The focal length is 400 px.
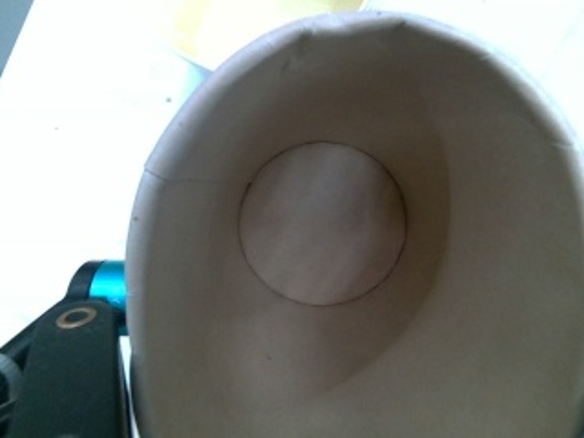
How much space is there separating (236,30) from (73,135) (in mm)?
193

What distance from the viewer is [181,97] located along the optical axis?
0.379 meters

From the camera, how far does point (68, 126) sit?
397 millimetres

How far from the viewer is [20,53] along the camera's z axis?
405 millimetres

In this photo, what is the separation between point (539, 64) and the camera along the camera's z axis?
0.339m

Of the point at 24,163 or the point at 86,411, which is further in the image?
the point at 24,163

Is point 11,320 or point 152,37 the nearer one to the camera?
point 152,37

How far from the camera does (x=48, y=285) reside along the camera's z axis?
16.21 inches

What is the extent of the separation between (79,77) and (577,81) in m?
0.460

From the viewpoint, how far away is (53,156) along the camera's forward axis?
40.2 centimetres

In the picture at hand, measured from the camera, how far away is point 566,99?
339mm

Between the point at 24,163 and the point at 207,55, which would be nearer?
the point at 207,55

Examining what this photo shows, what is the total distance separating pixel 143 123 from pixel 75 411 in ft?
1.229

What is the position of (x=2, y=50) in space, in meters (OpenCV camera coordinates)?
(-0.771, -0.450, 1.052)

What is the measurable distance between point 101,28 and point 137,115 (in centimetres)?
9.4

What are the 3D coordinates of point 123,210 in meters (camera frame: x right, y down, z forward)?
(-0.168, -0.008, 0.394)

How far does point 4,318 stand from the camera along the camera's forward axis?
0.420 m

